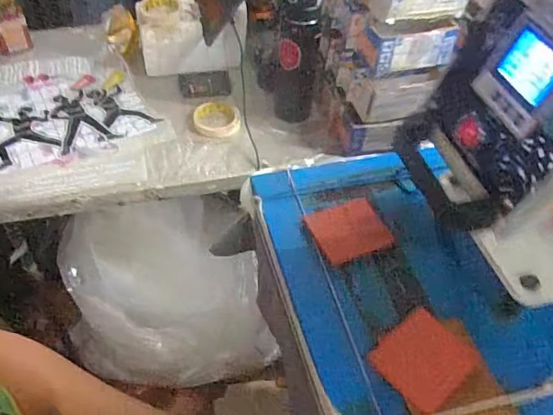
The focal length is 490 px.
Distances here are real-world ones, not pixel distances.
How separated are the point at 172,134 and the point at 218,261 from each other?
340 millimetres

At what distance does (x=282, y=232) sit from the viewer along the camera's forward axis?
0.652 metres

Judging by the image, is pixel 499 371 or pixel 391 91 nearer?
pixel 499 371

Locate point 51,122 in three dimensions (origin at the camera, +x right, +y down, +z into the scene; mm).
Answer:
(-482, -182, 1034)

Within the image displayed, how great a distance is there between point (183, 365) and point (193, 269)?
0.242 metres

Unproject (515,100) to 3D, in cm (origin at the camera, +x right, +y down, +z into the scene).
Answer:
(18.9, -8.4, 39.7)

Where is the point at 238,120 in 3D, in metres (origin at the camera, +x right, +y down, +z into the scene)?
(-0.082, -0.185, 1.050)

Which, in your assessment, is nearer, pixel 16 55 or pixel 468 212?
pixel 468 212

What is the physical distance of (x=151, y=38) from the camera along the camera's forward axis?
1150 millimetres

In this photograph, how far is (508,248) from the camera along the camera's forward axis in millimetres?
525

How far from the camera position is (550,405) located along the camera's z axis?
0.503 m

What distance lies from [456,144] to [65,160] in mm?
782

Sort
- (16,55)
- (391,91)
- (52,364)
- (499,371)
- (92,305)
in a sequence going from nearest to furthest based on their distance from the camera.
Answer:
(52,364), (499,371), (391,91), (92,305), (16,55)

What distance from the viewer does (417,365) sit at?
507mm

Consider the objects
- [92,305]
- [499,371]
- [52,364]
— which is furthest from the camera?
[92,305]

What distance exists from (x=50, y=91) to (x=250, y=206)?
0.690 m

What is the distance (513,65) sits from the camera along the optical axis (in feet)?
1.309

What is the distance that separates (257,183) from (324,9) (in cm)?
61.7

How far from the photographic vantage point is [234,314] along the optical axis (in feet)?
3.807

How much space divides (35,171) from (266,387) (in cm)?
90.0

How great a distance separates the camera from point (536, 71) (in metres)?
0.380

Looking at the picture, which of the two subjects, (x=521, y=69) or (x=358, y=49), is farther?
(x=358, y=49)

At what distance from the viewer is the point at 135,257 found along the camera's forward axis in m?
1.275
